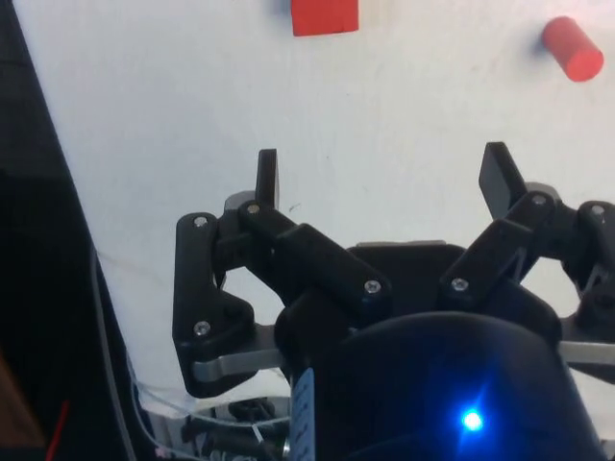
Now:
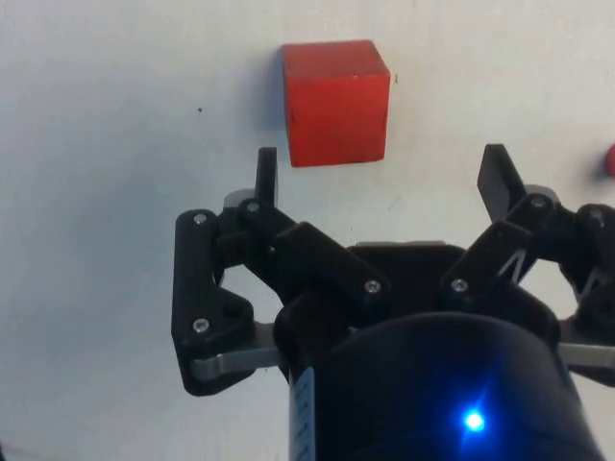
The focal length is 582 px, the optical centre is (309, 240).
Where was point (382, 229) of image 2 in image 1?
[371, 94]
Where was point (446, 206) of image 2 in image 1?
[418, 76]
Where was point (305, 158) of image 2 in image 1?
[303, 28]
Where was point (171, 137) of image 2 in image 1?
[214, 16]
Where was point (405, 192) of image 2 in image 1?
[387, 64]
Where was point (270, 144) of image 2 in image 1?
[284, 23]
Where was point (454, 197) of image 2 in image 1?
[424, 68]
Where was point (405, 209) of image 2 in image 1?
[387, 78]
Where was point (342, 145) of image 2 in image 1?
[328, 18]
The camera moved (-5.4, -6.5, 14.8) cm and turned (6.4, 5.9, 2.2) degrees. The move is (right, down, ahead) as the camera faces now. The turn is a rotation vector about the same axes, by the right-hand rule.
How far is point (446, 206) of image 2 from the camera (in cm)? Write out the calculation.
Match in image 1: (418, 76)
Lens distortion: small
Corrected for the turn = (418, 76) rotated by (-6.4, -5.9, -2.2) degrees = (350, 143)
Parallax in x = 350 - 446 = -96 px
Pixels from centre = 350 - 309 = 41 px
Depth = (focal length * move right - pixels from centre * move ahead) / parallax = (582 * (-5.4) - 41 * 14.8) / (-96) = (-3142.8 - 606.8) / (-96) = -3749.6 / (-96) = 39.1 cm
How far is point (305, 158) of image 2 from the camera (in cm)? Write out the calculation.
Match in image 1: (303, 28)
Lens distortion: small
Corrected for the turn = (303, 28) rotated by (-6.4, -5.9, -2.2) degrees = (237, 99)
Parallax in x = 237 - 305 = -68 px
Pixels from centre = 237 - 309 = -72 px
Depth = (focal length * move right - pixels from centre * move ahead) / parallax = (582 * (-5.4) - (-72) * 14.8) / (-68) = (-3142.8 - (-1065.6)) / (-68) = -2077.2 / (-68) = 30.5 cm
